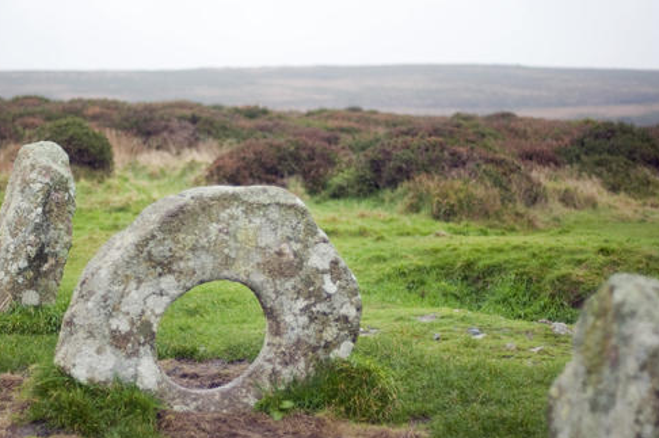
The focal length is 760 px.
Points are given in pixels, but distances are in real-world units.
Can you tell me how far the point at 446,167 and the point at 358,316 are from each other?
1709 centimetres

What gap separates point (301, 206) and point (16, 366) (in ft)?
12.9

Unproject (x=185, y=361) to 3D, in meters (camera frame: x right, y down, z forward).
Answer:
(-1.90, 1.87, 9.72)

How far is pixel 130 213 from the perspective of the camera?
20201mm

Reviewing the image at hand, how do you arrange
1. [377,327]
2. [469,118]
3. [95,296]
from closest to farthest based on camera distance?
[95,296], [377,327], [469,118]

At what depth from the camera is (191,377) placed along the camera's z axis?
354 inches

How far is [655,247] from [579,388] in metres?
12.1

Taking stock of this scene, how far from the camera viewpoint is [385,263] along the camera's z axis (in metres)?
15.3

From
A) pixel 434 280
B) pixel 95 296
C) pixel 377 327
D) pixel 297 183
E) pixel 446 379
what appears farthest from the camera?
pixel 297 183

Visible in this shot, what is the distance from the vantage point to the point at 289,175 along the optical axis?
2564 cm

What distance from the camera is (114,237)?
7.85 meters

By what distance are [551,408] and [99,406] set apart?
4428 millimetres

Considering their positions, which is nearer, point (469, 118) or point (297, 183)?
point (297, 183)

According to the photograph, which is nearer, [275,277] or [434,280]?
[275,277]

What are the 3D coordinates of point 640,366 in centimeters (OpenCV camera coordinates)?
(161, 78, 409)

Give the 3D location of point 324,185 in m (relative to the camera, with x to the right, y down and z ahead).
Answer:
(-0.19, -1.12, 25.51)

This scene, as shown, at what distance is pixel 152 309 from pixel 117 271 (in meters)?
0.54

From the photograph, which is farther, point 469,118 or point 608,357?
point 469,118

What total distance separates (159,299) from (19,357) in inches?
101

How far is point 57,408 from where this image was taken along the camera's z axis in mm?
7066

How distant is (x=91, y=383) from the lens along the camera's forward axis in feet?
23.9

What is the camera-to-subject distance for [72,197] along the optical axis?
1106cm

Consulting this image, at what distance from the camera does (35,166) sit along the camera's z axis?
35.6ft
